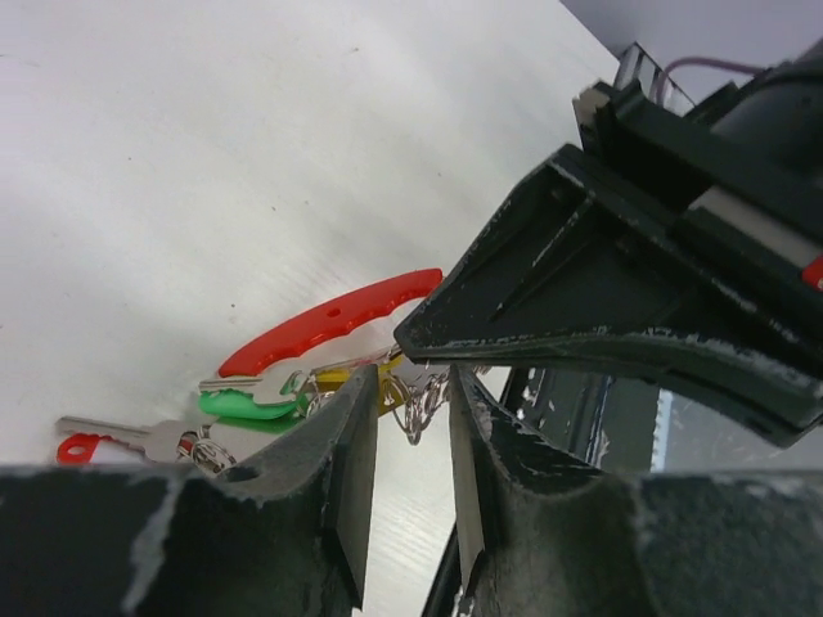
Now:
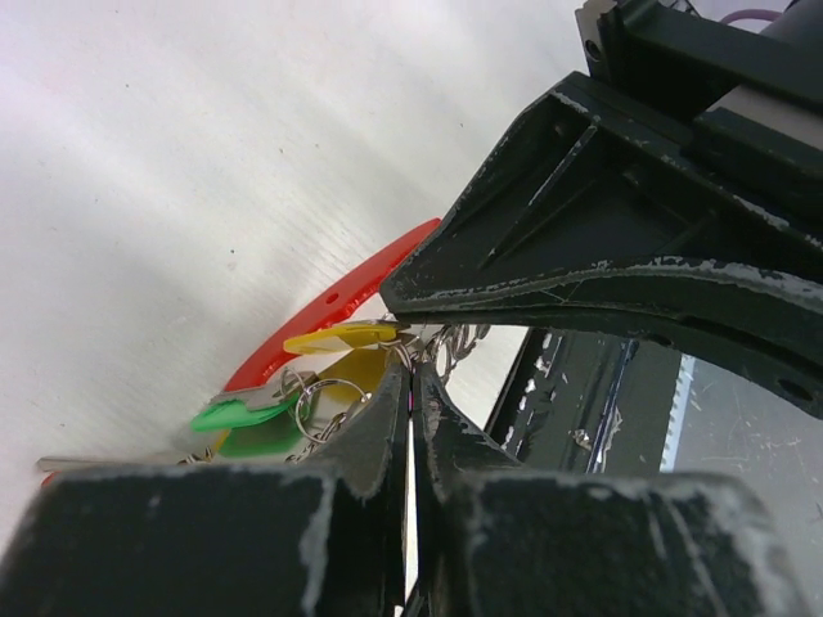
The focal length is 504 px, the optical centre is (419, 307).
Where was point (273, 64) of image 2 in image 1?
[263, 130]
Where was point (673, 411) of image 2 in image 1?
[656, 431]
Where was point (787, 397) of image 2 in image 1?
moved
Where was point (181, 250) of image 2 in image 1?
[186, 307]
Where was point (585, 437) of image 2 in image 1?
hidden
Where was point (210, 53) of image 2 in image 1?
[205, 123]
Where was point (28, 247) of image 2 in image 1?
[45, 313]
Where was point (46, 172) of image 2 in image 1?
[60, 243]
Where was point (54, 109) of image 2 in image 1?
[65, 185]
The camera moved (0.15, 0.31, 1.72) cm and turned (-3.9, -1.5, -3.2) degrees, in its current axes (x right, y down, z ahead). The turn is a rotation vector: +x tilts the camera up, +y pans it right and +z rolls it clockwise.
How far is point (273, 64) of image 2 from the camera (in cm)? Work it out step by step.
In image 1: (263, 130)
Lens distortion: small
Without the rotation = (263, 130) rotated by (3.9, 1.5, 3.2) degrees = (285, 84)
Shift in y = 84 - 64 = 20 px
Pixels from centre = 84 - 307 = -223 px
Depth = (focal length · move down - pixels from centre · move ahead) / shift = (504 · 0.31 - (-223) · 1.72) / 20 = (156.24 - (-383.56)) / 20 = 539.8 / 20 = 27.0 cm
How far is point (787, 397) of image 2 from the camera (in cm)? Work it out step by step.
In image 1: it moved, so can't triangulate
Depth by eye ≈ 11.6 cm
